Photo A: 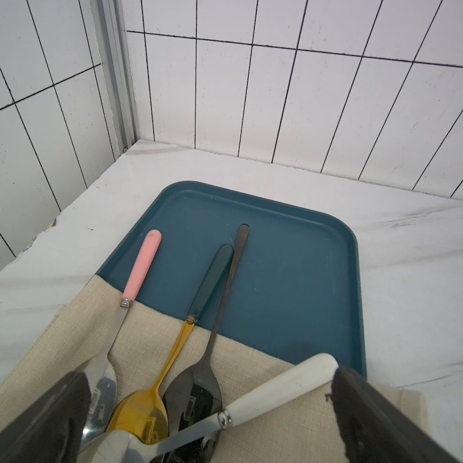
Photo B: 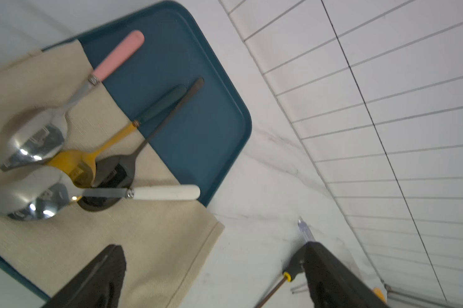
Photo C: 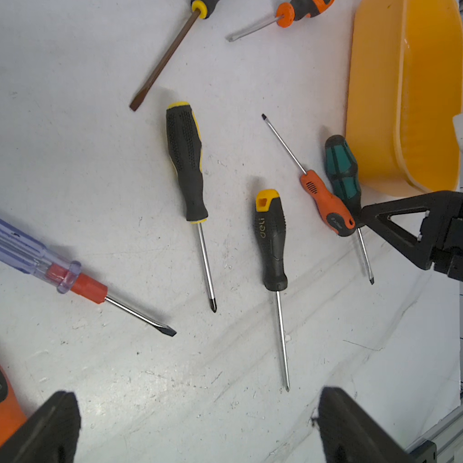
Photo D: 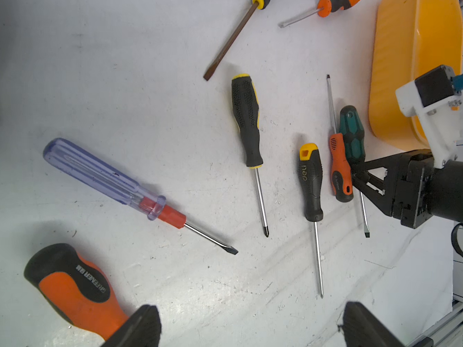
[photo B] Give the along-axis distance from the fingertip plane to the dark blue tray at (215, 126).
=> Roughly 24.9 centimeters.
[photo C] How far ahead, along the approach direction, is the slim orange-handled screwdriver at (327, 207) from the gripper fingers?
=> Roughly 23.3 centimeters.
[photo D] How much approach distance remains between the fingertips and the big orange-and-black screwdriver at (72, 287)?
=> Roughly 3.8 centimeters.
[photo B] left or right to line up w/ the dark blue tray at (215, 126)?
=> Right.
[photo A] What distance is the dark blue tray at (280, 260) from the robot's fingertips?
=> Roughly 20.3 centimeters.
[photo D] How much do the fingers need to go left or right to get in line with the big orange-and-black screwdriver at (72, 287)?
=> Left: 10.5 centimeters.
